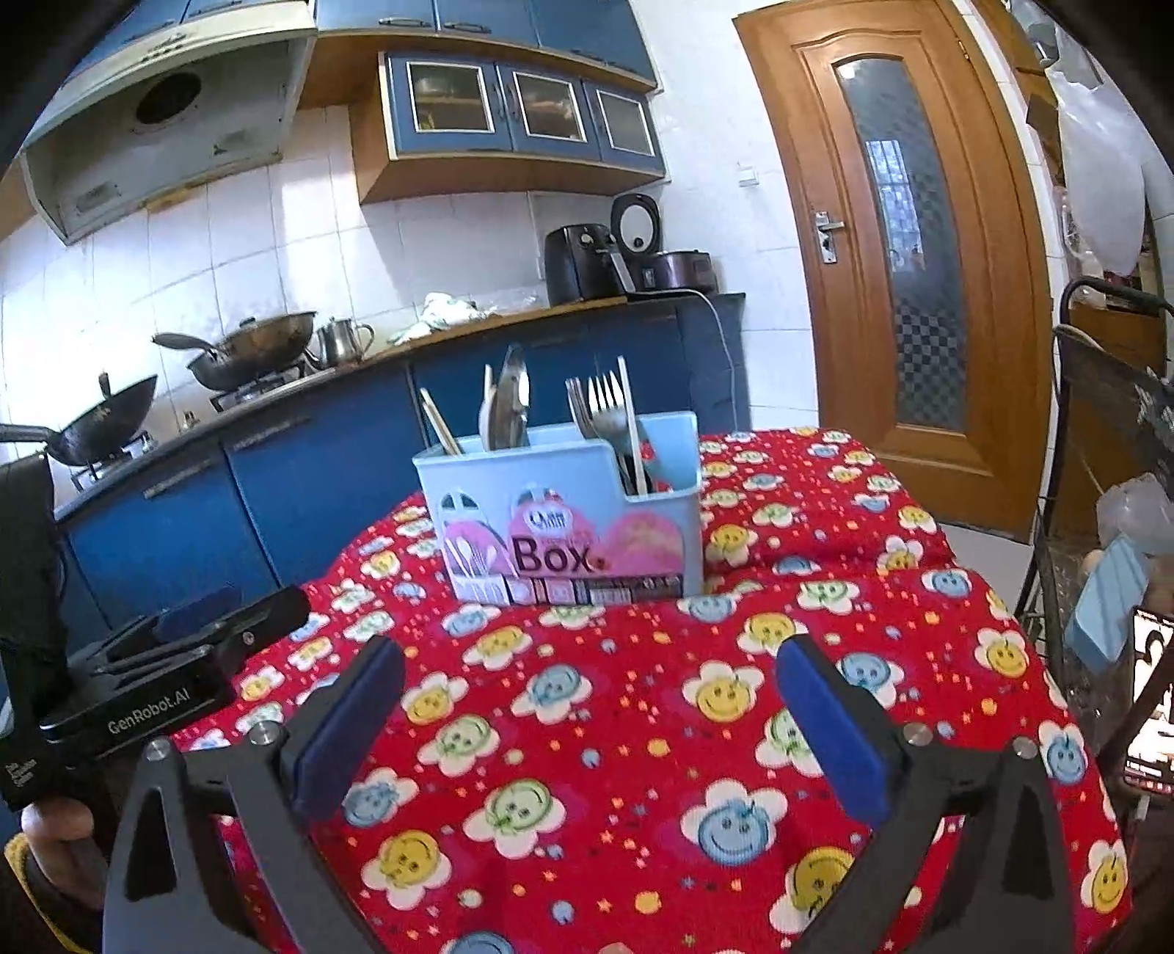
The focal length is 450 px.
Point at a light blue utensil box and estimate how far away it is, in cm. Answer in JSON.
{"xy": [540, 521], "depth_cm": 28.2}
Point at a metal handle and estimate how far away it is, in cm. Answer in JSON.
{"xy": [295, 422], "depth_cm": 64.9}
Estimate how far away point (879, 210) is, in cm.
94.3
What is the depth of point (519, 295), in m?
1.447
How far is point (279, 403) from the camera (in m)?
0.625
